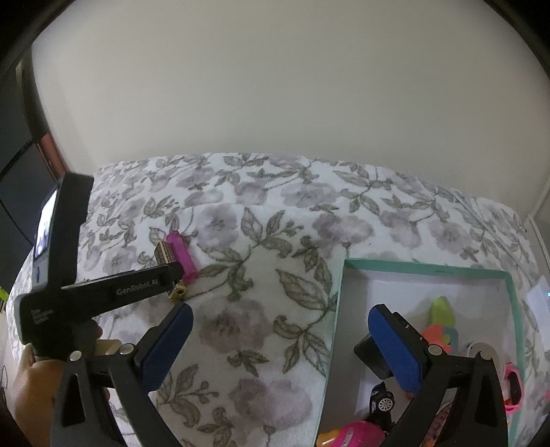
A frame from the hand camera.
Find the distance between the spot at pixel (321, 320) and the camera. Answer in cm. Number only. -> 17.8
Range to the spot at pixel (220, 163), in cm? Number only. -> 37.3
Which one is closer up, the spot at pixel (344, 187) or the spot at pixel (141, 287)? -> spot at pixel (141, 287)
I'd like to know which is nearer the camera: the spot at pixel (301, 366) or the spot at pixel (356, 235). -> spot at pixel (301, 366)
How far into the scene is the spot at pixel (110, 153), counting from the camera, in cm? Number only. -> 54.3
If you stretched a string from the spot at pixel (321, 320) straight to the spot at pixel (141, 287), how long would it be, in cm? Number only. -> 15.1
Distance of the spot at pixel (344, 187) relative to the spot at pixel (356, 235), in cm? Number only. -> 9.3
